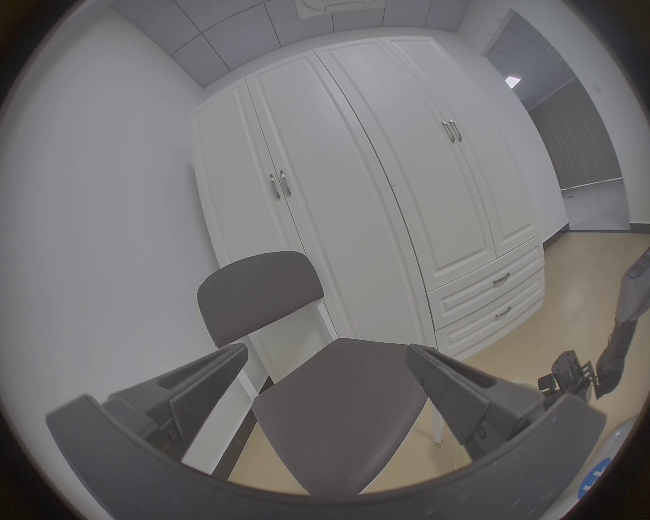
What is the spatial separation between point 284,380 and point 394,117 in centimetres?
104.5

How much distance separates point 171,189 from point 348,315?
3.777 feet

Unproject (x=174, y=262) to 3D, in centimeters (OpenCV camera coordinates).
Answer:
(-72.6, 0.8, 68.7)

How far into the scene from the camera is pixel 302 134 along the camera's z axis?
63.1cm

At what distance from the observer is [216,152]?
0.675 meters

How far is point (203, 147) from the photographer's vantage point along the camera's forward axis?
67.9 centimetres

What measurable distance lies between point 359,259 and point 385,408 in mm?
493

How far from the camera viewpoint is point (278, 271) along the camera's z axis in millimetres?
542

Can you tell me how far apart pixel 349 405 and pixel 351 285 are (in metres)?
0.435

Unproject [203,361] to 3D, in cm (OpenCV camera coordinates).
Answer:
(-5.5, 4.6, 6.3)

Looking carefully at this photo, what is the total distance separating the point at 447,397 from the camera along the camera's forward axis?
5.0 centimetres

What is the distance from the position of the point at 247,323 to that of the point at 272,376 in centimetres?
50.0

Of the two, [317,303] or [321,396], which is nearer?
[321,396]

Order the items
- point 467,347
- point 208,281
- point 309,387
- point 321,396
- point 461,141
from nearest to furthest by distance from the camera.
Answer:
point 321,396 < point 309,387 < point 208,281 < point 461,141 < point 467,347

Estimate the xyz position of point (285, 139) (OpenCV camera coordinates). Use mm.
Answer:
(-164, -508, 640)

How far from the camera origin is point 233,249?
0.706m

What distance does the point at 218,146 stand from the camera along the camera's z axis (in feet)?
2.202

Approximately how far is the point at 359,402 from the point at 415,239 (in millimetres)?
575

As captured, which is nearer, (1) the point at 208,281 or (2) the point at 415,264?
(1) the point at 208,281

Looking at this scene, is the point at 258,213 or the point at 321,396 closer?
the point at 321,396

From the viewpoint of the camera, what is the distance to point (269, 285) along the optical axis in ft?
1.671

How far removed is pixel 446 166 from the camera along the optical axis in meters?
0.584

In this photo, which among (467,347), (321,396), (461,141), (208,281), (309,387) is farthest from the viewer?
(467,347)
